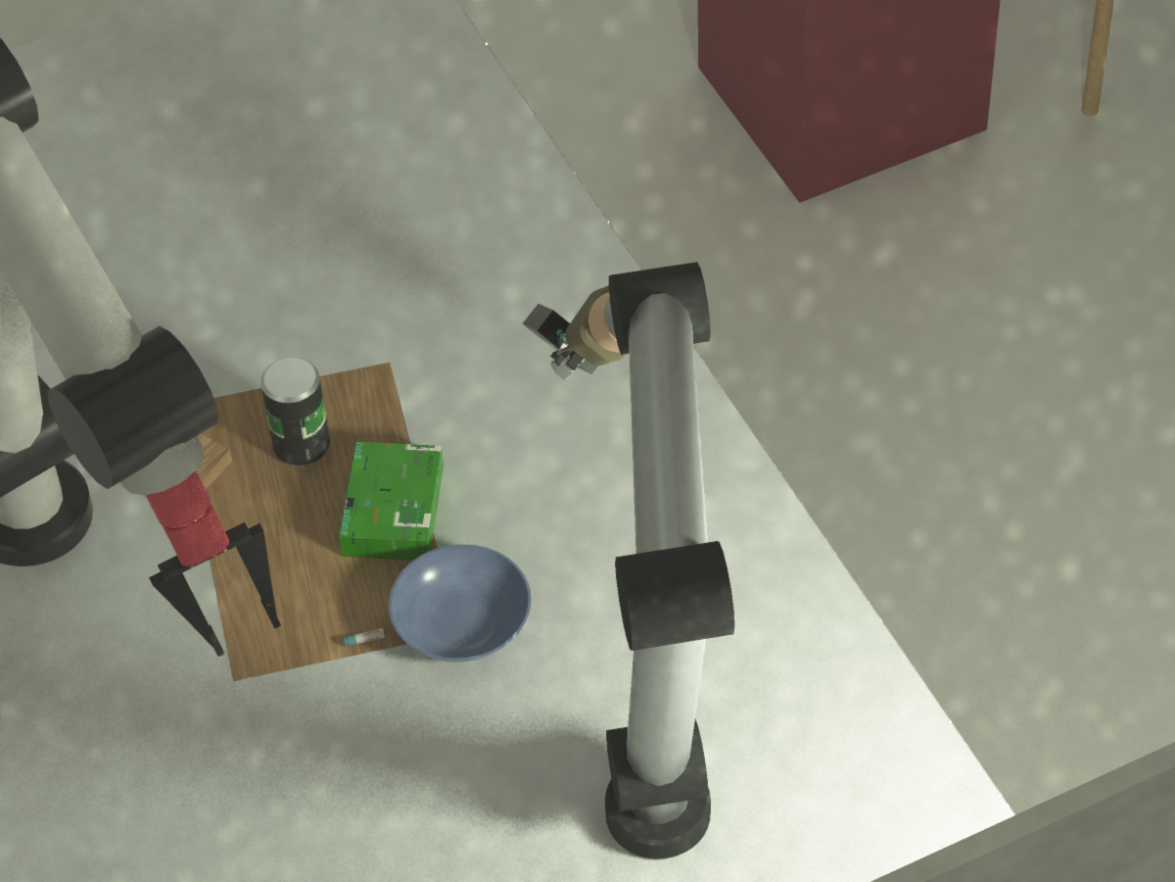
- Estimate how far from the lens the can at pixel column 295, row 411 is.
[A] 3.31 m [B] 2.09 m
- A
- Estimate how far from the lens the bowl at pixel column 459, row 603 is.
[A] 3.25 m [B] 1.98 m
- A
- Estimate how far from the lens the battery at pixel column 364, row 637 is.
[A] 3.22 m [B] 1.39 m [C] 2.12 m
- A
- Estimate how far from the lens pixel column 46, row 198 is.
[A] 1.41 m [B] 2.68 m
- B
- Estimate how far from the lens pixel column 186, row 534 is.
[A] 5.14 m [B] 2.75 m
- B
